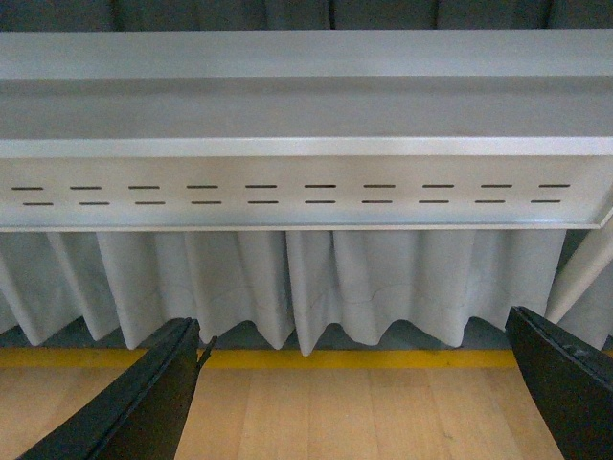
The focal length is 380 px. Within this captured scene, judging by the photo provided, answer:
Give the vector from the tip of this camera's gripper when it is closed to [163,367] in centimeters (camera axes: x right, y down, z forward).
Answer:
(-3.9, 0.6, -1.9)

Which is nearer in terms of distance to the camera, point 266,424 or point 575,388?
point 575,388

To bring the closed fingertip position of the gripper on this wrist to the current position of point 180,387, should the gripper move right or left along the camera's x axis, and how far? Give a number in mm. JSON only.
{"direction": "left", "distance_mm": 36}

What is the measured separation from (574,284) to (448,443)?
35.8 centimetres

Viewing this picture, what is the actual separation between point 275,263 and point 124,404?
643 millimetres

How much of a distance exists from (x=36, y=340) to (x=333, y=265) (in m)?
0.634

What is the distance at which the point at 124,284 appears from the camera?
27.87 inches

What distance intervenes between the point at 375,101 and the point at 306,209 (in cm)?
16.6

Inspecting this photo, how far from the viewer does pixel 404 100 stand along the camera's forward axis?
19.20 inches

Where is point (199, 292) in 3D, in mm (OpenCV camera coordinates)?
(-207, 112, 734)

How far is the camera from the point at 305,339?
0.766 metres

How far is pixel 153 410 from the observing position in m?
0.076

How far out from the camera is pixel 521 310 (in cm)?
9.8

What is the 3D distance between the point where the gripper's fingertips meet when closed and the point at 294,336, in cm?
77.7

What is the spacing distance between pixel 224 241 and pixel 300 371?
0.319 m

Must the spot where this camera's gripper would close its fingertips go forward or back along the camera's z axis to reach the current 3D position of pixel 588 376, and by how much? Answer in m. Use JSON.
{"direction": "back", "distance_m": 0.028}

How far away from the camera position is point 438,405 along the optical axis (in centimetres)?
73.3

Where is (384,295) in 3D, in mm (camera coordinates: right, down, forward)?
(157, 124, 776)

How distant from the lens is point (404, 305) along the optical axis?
77.7cm

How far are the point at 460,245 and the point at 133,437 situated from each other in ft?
2.214

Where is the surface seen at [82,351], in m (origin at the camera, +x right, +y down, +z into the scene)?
(-0.522, 0.272, 0.880)

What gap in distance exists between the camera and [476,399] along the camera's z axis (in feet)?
2.448

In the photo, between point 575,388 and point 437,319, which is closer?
point 575,388

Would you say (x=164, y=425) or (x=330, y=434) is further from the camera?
(x=330, y=434)

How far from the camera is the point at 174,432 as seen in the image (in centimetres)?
8.1
